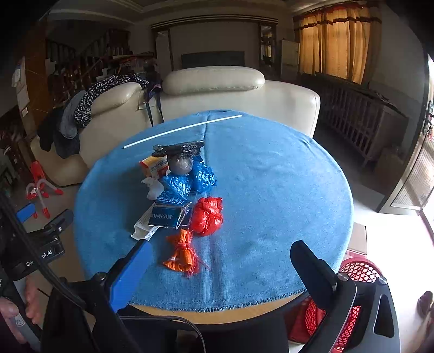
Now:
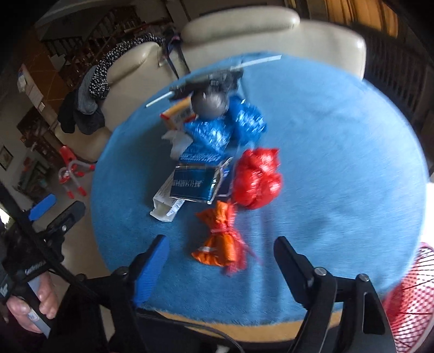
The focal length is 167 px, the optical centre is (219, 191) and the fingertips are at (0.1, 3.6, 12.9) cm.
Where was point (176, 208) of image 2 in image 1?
[152, 232]
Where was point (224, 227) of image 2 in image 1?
[185, 245]
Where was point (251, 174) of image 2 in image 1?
[203, 213]
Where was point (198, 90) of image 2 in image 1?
[174, 155]
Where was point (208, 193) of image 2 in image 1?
[176, 223]
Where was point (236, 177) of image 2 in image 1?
[193, 215]
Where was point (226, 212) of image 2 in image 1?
[186, 236]
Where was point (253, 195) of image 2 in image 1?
[204, 226]
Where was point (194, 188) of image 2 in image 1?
[167, 219]
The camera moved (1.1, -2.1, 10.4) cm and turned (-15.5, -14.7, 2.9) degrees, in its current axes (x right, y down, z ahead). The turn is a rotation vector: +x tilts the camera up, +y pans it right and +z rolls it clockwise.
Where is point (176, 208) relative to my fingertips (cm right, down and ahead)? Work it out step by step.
Same point in image 1: (152, 232)
Lens distortion: too large to triangulate
Depth by eye: about 21.4 cm
Right of the camera: about -5.7 cm
Down from the camera: about 2.2 cm
Offset = (right, down, depth) - fingertips = (-5.7, 2.2, 21.4) - (0.1, 3.6, 12.9) = (-5.8, -1.4, 8.5) cm
If I closed now, would that point be between the fingertips? no
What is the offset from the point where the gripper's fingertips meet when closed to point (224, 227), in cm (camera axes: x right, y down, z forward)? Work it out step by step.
Same point in image 1: (185, 245)
Lens distortion: too large to triangulate
Depth by eye: about 17.1 cm
Right of the camera = (x - centre x) * depth / focal length = (224 - 219) * 17.1 / 167 = 0.5 cm
Down from the camera = (y - centre y) * depth / focal length = (227 - 191) * 17.1 / 167 = 3.7 cm
Offset = (right, down, depth) - fingertips = (0.5, 3.7, 17.1) - (0.1, 3.6, 12.9) = (0.4, 0.1, 4.2) cm
If I closed now, would that point be between the fingertips? no
